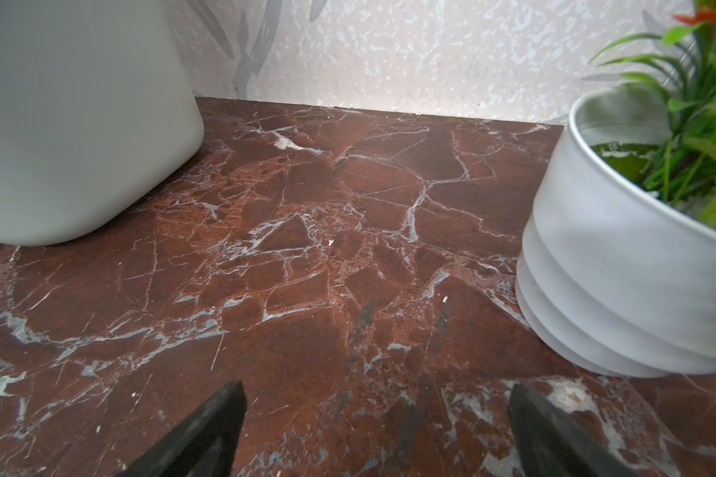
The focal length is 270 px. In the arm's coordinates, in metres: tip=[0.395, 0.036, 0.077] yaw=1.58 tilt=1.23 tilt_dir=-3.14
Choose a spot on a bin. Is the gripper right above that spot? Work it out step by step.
Bin: at (82, 125)
Spot straight below the gripper: (369, 436)
Gap right in the image: about -0.205 m
Gap up in the image: about 0.163 m
Image right, in the arm's axes = (cos(yaw), sin(yaw)) = (cos(1.58), sin(1.58)) = (-0.009, 1.000)
Image up, in the arm's axes = (-sin(yaw), cos(yaw)) = (-1.000, -0.009)
Move = gap right * image right + gap up * image up = -0.205 * (-0.009, 1.000) + 0.163 * (-1.000, -0.009) = (-0.161, -0.206) m
Target = tip + move = (0.395, 0.036) + (-0.161, -0.206) = (0.234, -0.170) m
Length of the move = sqrt((-0.161)^2 + (-0.206)^2) = 0.261 m
Lined up (within 0.02 m)? 0.261 >= 0.02, so no
